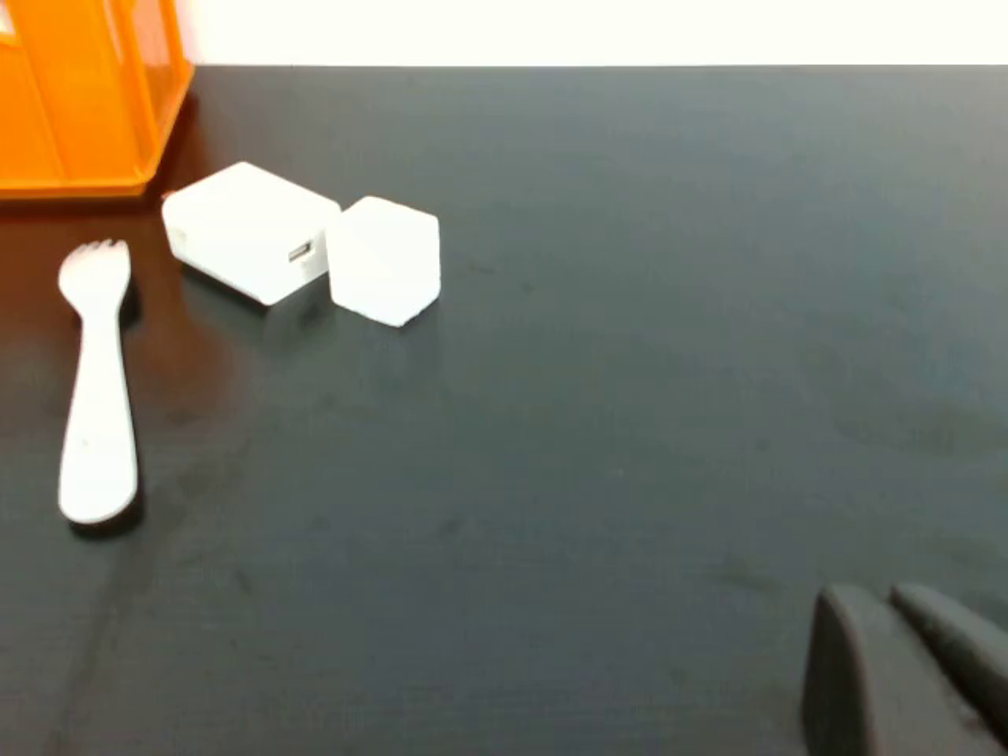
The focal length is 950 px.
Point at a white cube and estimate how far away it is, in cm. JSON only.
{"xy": [385, 260], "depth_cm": 34.9}
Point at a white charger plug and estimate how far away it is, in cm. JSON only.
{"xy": [249, 230], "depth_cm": 36.4}
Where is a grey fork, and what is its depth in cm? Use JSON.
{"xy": [100, 388], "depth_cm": 32.3}
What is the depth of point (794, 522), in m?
0.29
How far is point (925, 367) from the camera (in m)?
0.35
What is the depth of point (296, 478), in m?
0.30
